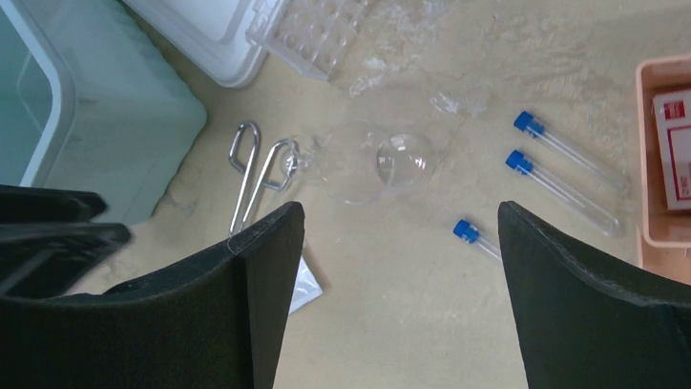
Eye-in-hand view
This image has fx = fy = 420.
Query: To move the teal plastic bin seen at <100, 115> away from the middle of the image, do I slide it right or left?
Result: left
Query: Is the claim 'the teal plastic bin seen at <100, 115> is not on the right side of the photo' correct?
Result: yes
